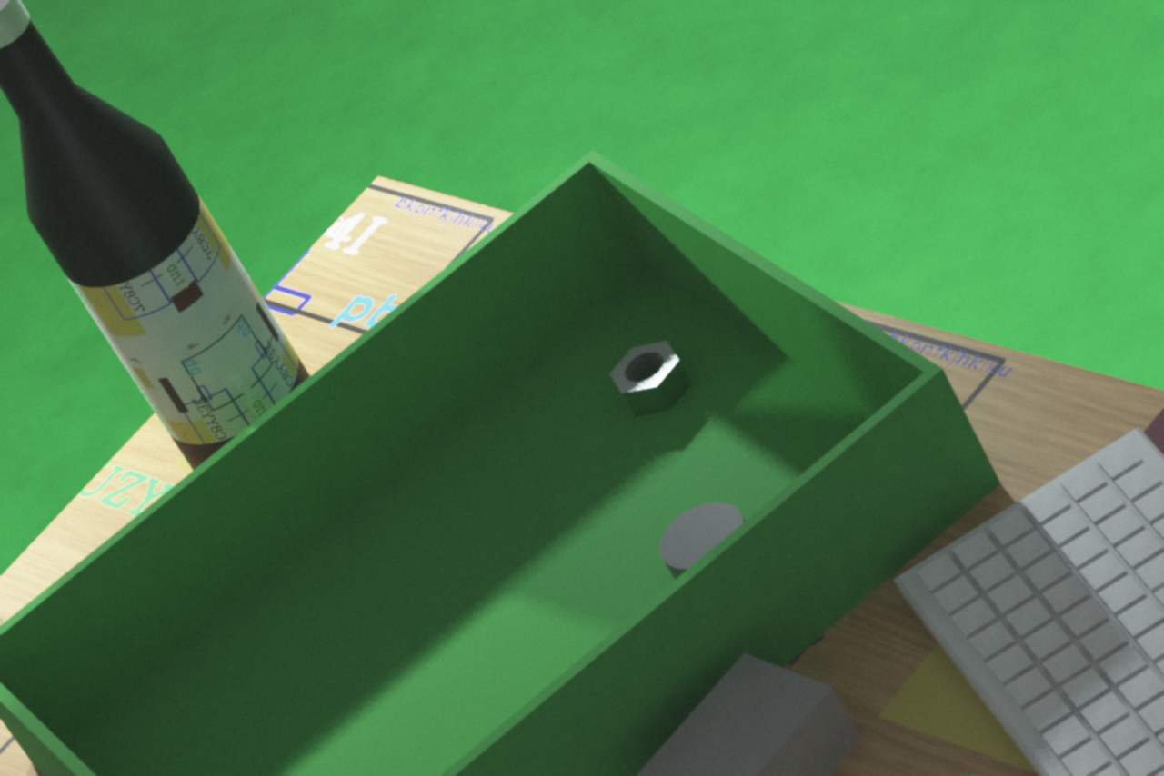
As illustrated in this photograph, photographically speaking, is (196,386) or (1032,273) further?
(1032,273)

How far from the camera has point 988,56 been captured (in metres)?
3.582

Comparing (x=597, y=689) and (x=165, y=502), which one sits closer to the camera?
(x=597, y=689)

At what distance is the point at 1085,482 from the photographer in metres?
2.128

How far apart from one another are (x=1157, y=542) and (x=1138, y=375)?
3.872 feet

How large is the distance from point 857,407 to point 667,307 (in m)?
0.153

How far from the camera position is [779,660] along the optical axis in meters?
2.145

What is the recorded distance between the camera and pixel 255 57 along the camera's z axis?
4002 millimetres

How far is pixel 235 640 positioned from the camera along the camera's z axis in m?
2.320

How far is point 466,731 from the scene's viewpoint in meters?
2.201

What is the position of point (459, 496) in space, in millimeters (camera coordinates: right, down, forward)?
(-60, 53, 2329)

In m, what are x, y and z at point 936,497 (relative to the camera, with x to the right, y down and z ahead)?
(0.160, 0.049, 2.159)

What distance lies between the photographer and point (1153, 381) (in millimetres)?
3241

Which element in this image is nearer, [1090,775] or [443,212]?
[1090,775]

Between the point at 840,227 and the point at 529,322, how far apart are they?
3.785 ft

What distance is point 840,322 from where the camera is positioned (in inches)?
86.21

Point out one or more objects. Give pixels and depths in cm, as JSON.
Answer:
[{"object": "nut", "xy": [650, 379], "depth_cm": 230.5}]

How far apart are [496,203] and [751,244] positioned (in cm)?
26.1
